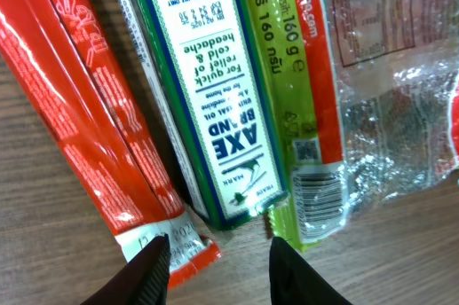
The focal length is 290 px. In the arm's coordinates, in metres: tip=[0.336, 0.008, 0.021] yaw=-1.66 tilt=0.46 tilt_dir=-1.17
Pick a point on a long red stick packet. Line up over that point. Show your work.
Long red stick packet: at (57, 70)
Spot straight below the gripper: (202, 228)
Offset right in the picture ≈ -0.043 m
Offset up in the picture ≈ 0.057 m
Picture right, in the arm's axes = (cos(yaw), sin(yaw)) = (cos(-1.66), sin(-1.66)) = (-0.089, -0.996)
Picture up, in the arm's axes = (-sin(yaw), cos(yaw)) = (0.996, -0.089)
Move = offset right · picture right + offset up · picture up = -0.043 · (-0.089, -0.996) + 0.057 · (0.996, -0.089) = (0.061, 0.038) m
Goal = tip + move = (0.336, 0.008) + (0.061, 0.038) = (0.397, 0.046) m
Length of the move = √(0.061² + 0.038²) = 0.072 m
Already lined up (within 0.02 m)? 0.072 ≥ 0.02, so no
